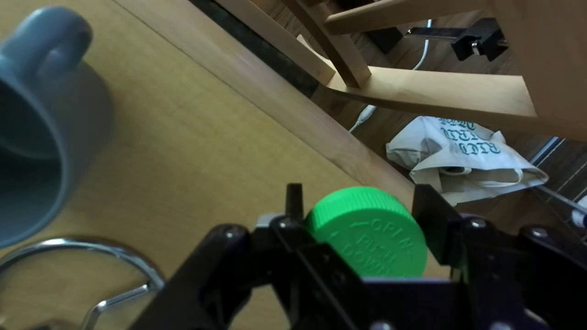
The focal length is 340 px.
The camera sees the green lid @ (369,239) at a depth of 6.0 in.
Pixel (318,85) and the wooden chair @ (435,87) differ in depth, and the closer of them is the wooden chair @ (435,87).
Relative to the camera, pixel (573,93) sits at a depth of 7.8 in.
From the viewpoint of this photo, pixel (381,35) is 42.2 in away.
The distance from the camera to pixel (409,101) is 14.6 in.
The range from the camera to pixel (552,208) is 59.9 in.
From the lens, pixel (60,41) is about 5.5 in away.
